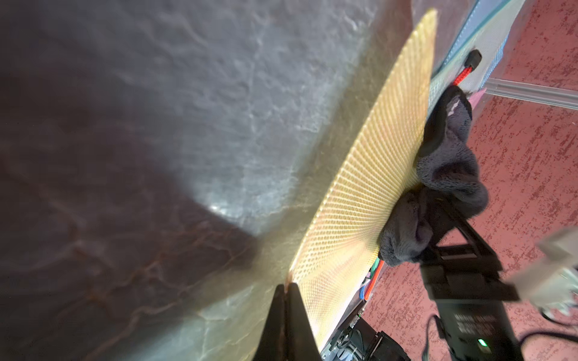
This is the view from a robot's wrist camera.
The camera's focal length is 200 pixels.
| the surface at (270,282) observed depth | 108 millimeters |
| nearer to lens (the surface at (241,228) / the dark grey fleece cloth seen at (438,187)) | the surface at (241,228) |
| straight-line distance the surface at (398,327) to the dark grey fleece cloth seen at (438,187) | 775 millimeters |
